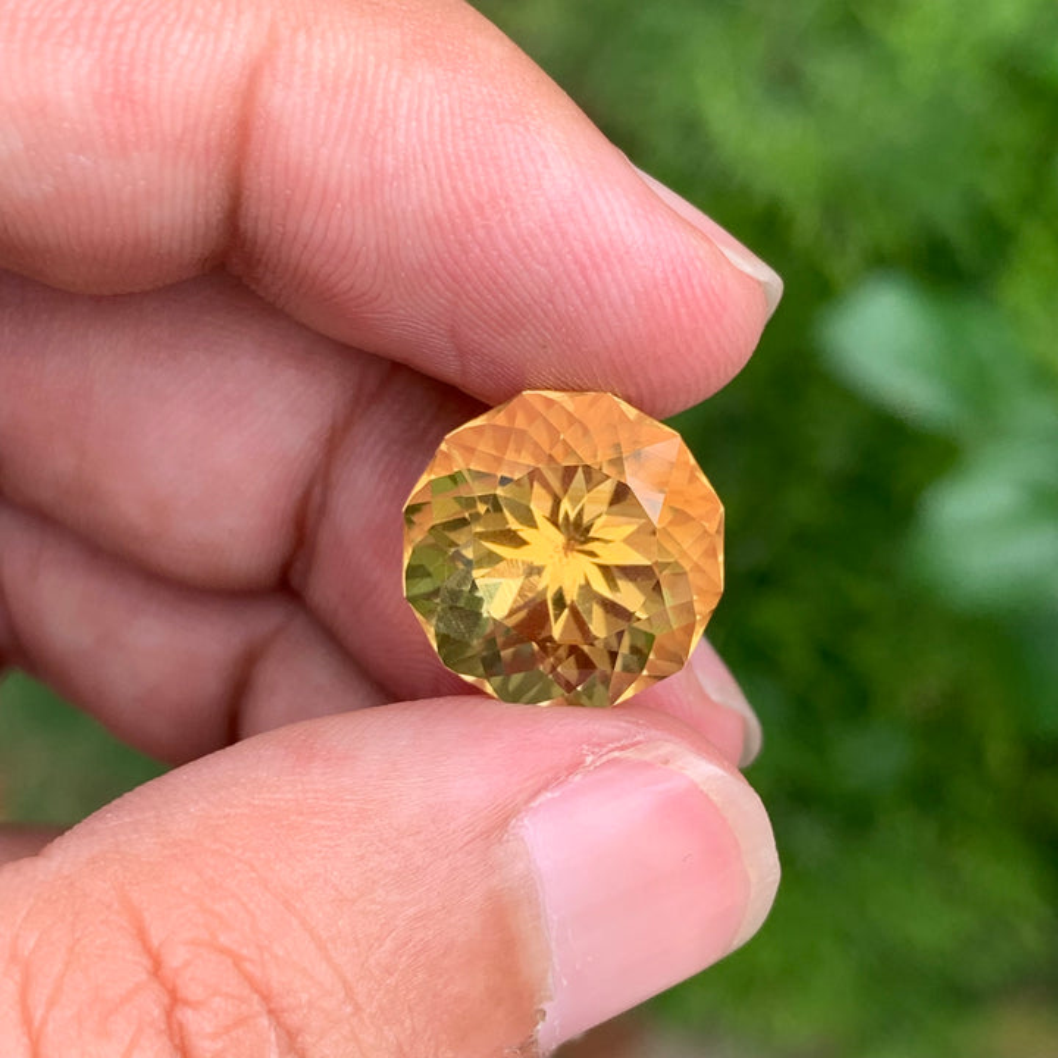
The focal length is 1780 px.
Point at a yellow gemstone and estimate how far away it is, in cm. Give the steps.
Pixel: (563, 550)
Edges: (404, 541), (722, 556)
Apparent span = √((722 − 404)² + (556 − 541)²) = 318 px
Actual span ≈ 1.7 cm
Depth = focal length × actual span / apparent span = 1780 × 1.7 / 318 = 9.5 cm
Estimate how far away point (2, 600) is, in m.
0.134
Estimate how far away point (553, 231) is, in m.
0.105
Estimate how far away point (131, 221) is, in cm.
10.7
